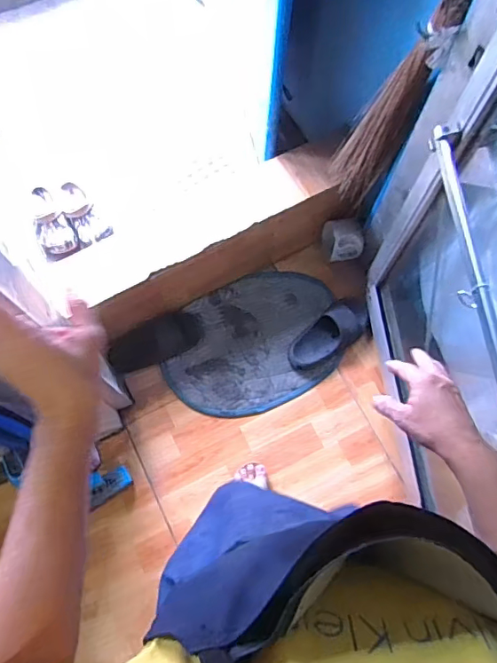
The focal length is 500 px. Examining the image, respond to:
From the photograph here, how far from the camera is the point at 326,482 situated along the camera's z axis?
1407 millimetres

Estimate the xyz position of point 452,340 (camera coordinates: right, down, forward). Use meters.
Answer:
(0.429, 0.021, 1.078)

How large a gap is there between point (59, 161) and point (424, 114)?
3.863ft

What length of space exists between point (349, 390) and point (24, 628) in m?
1.225

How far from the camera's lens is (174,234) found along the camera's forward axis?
4.694ft

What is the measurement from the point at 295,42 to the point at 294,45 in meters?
0.017

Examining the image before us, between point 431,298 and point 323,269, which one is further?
point 323,269

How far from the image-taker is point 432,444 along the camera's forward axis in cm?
51.3

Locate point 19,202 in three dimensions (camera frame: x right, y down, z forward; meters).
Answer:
(-0.734, -0.408, 1.571)

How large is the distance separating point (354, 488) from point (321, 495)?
0.093 metres

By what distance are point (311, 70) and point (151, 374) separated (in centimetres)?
101.6

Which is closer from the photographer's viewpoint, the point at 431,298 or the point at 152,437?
the point at 431,298

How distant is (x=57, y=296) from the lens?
1.267m

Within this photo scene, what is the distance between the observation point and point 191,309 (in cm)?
151.2

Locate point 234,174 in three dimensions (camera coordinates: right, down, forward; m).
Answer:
(-0.047, -0.487, 1.575)

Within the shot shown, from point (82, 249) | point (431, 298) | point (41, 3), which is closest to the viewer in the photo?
point (431, 298)

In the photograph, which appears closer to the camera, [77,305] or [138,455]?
[77,305]

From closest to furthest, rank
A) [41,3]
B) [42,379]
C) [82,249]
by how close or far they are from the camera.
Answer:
[42,379]
[82,249]
[41,3]

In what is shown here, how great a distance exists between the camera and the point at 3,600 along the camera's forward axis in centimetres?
34.8

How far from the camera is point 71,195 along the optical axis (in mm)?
1604

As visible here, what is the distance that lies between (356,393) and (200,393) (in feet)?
1.508

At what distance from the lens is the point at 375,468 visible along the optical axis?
1.408 meters

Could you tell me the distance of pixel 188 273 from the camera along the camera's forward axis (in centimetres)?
141.5
